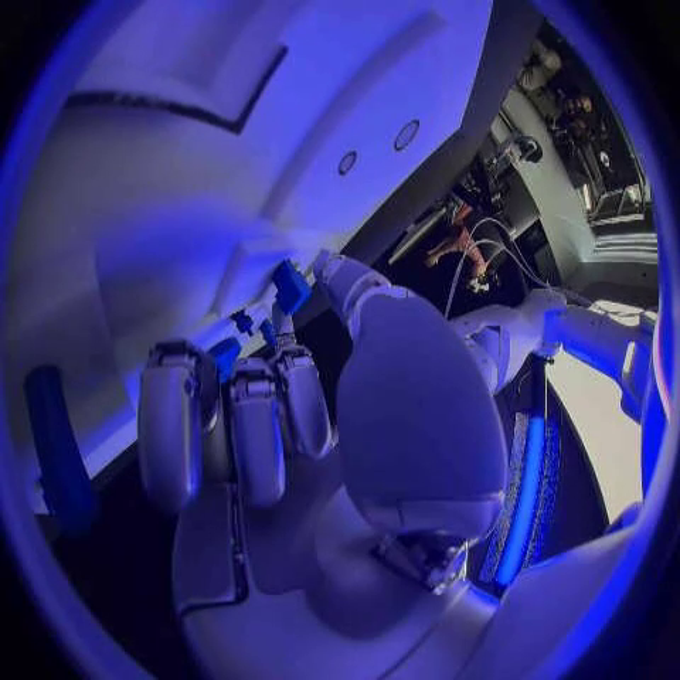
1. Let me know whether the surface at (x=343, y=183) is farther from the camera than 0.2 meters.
no
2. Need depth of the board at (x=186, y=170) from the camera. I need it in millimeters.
39 millimeters
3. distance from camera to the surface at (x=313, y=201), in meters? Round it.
0.10 meters
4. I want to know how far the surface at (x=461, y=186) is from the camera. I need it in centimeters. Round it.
41 centimeters
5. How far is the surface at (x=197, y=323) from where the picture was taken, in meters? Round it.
0.11 meters
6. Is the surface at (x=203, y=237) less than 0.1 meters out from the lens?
yes
